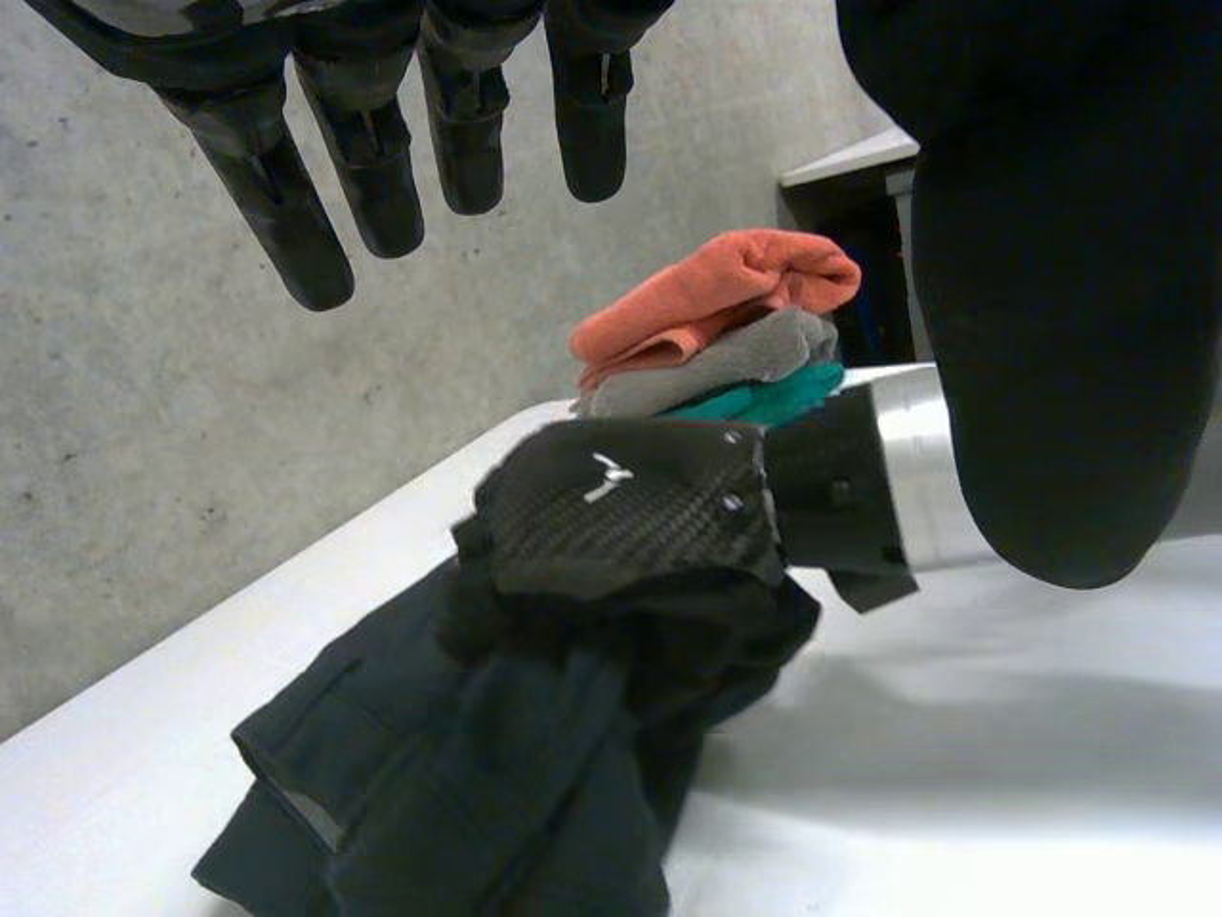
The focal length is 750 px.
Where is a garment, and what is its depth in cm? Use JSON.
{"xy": [745, 276], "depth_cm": 56.2}
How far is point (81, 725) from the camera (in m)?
0.53
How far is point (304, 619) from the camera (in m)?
0.58
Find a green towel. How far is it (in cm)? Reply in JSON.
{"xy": [757, 402], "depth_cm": 60.9}
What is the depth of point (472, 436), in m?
0.93
